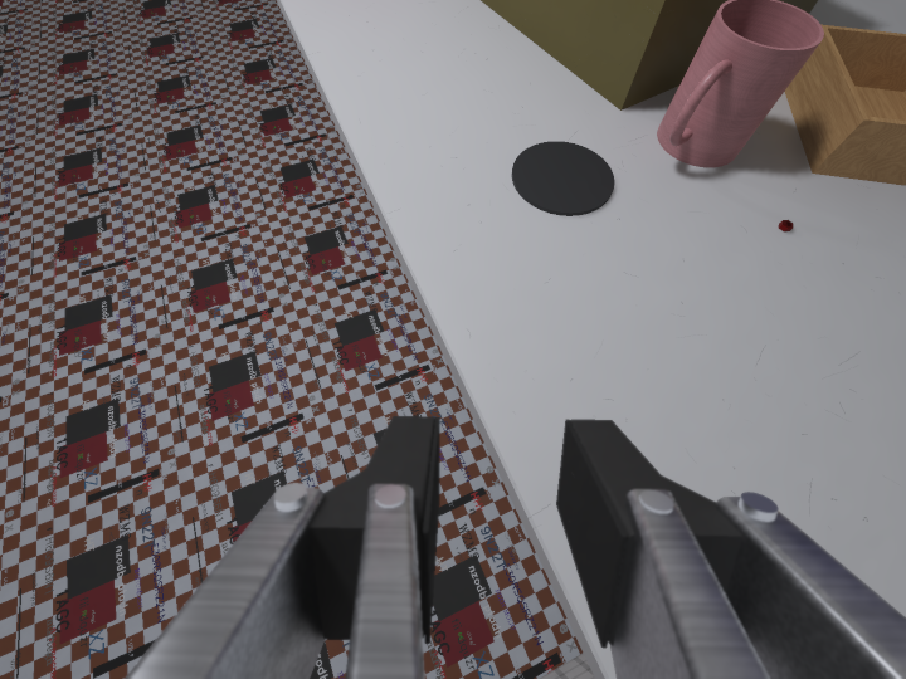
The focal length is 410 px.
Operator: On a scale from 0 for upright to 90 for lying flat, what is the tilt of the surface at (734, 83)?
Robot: About 0°.
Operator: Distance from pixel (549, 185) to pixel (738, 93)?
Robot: About 0.168 m.
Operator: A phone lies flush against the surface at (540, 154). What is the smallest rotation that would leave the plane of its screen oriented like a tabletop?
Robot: About 0°.
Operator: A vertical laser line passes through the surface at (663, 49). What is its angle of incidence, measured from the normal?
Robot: About 90°.
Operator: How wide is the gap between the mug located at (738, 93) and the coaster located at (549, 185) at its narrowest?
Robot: About 0.054 m.
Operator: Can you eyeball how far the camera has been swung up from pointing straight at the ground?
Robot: About 28°.
